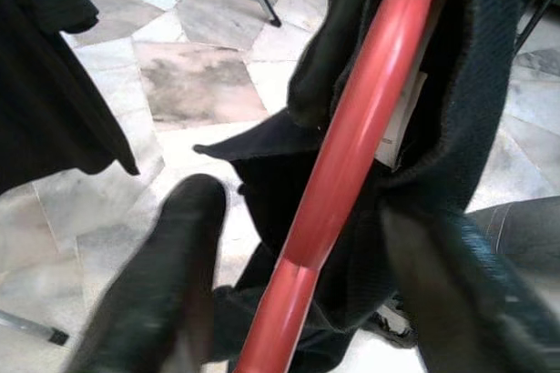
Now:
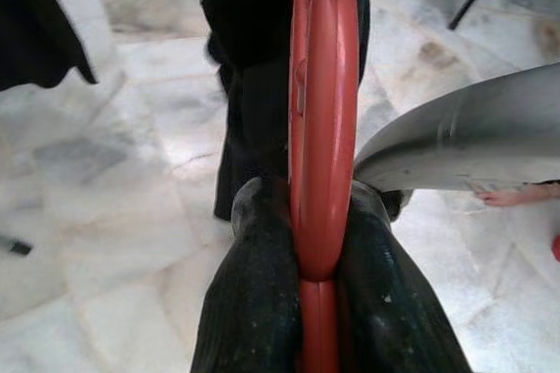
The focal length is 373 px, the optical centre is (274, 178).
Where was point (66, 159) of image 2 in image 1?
[106, 245]
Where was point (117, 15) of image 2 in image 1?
[158, 105]
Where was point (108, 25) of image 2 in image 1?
[150, 115]
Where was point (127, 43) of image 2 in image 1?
[165, 131]
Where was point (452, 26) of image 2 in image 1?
hidden
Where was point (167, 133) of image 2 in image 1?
hidden
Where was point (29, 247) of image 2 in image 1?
[65, 337]
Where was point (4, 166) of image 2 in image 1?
[48, 253]
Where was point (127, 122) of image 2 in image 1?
hidden
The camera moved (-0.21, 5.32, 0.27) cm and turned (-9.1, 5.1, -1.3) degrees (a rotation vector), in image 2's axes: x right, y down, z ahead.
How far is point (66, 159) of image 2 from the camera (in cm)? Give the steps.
Same point in image 1: (106, 245)
Lens distortion: small
Without the rotation = (106, 245) rotated by (9.1, -5.1, 1.3) degrees = (66, 182)
Parallax in y = 182 − 159 = 23 px
Pixels from centre = 182 − 178 = 4 px
Depth = (focal length × move down − pixels from centre × move ahead) ÷ parallax = (373 × 5.32 − 4 × 0.27) ÷ 23 = (1984.36 − 1.08) ÷ 23 = 1983.28 ÷ 23 = 86.2 cm
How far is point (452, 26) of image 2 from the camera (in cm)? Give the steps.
Same point in image 1: hidden, so can't triangulate
Depth by eye ≈ 122.7 cm
